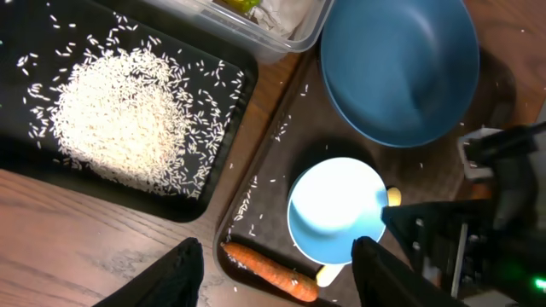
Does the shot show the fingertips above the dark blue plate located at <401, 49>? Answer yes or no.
No.
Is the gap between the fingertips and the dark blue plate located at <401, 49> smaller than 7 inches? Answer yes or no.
No
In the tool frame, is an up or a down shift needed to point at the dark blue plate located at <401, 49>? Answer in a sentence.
In the gripper's frame, the vertical direction toward the dark blue plate located at <401, 49> is up.
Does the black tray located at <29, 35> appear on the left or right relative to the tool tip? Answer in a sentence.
To grasp the black tray located at <29, 35>, the jaws have to slide left.
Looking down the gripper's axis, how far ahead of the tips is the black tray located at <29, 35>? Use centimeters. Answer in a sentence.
Depth-wise, along the approach, the black tray located at <29, 35> lies in front of the fingers by 22.3 centimeters.
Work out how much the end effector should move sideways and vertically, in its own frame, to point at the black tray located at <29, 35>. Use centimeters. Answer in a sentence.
In gripper coordinates, pointing the fingers straight at the black tray located at <29, 35> calls for a shift of 24.2 centimeters left and 5.8 centimeters up.
